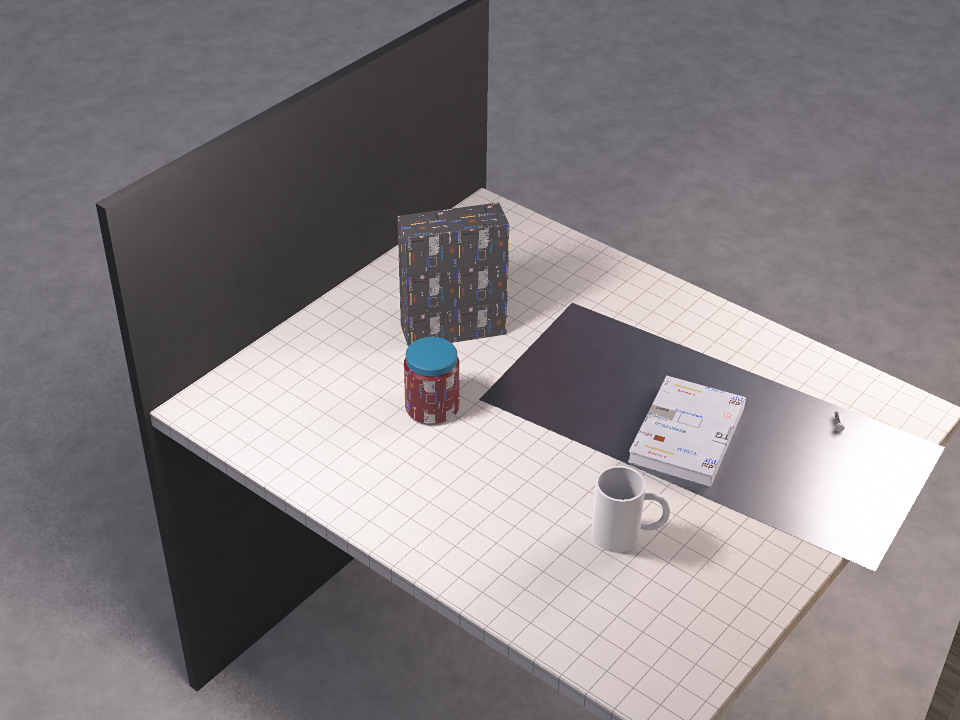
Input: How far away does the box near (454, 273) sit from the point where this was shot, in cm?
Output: around 220 centimeters
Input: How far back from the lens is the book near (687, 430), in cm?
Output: around 211 centimeters
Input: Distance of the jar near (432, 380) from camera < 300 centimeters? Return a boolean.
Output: true
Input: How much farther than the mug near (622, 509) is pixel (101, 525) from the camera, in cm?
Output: around 100 centimeters
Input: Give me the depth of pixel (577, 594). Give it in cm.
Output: around 190 centimeters
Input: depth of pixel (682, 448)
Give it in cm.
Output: around 208 centimeters
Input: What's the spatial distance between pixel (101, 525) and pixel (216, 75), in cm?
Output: around 184 centimeters
